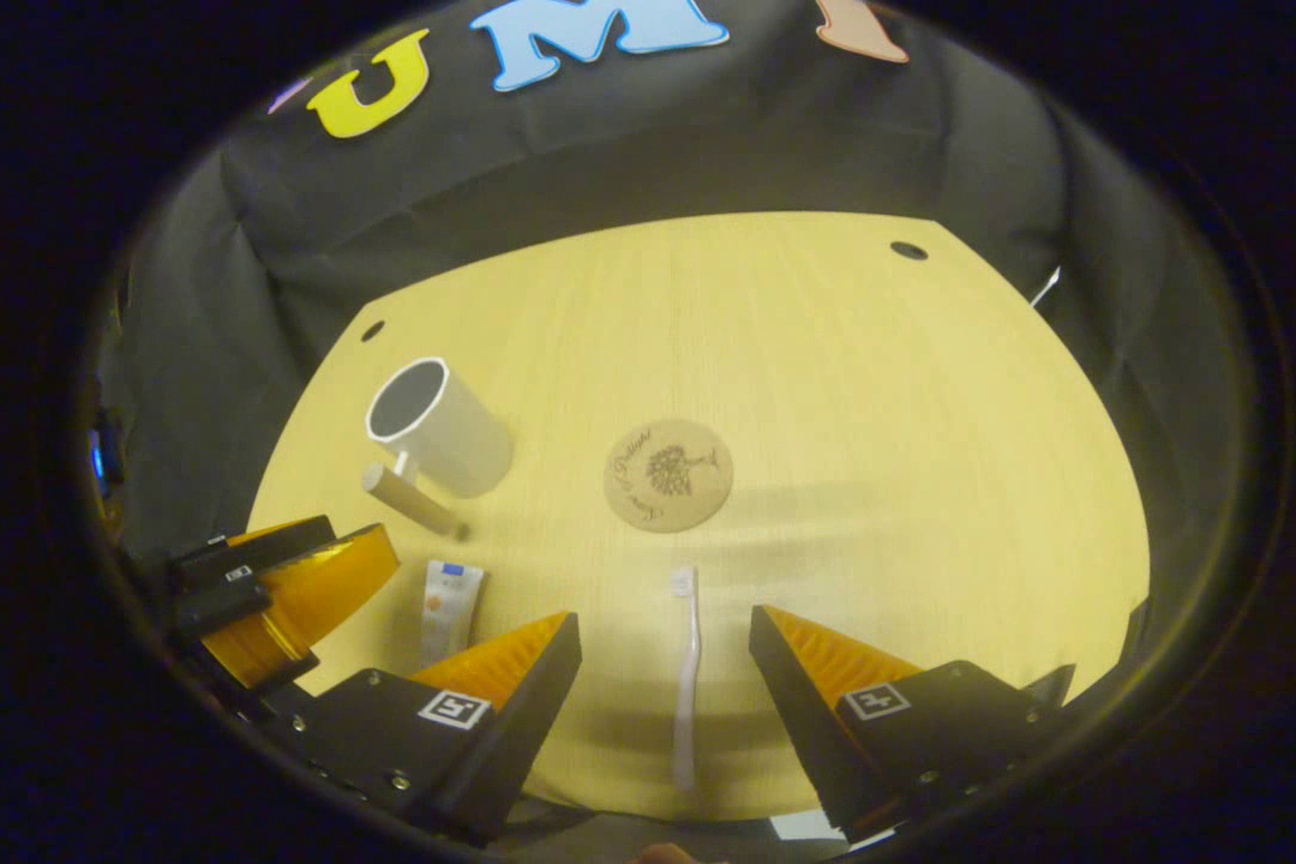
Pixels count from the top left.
Query: In which direction, rightward or leftward from the camera, would a sideways sweep of the toothpaste tube at pixel (450, 577) bring it into contact with the toothbrush at pixel (685, 577)?
Result: Rightward.
Query: Of the toothpaste tube at pixel (450, 577) or the toothbrush at pixel (685, 577), which would a left-moving sweep hit last?
Result: The toothpaste tube.
